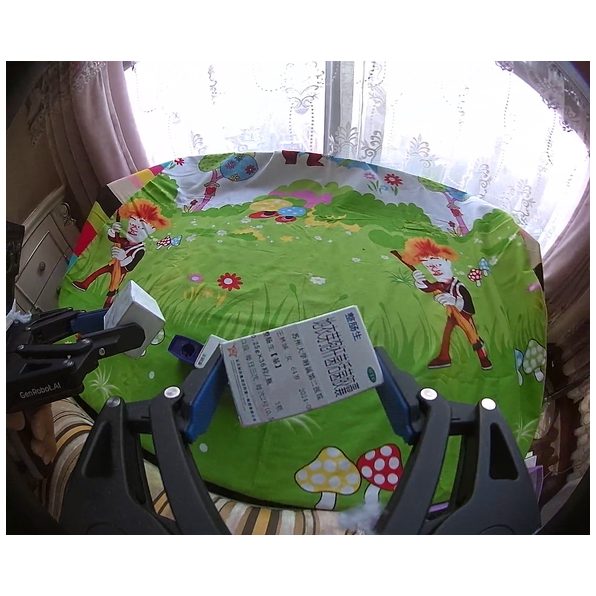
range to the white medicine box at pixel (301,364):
9.1 centimetres
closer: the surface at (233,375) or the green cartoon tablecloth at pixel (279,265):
the surface at (233,375)
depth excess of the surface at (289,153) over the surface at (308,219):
6.6 centimetres
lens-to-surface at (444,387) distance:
21.0 centimetres
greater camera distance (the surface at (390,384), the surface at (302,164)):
the surface at (302,164)
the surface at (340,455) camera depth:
17.4 centimetres
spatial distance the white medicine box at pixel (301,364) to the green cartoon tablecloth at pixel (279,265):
25.4 centimetres
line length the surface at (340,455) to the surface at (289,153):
58.5 centimetres
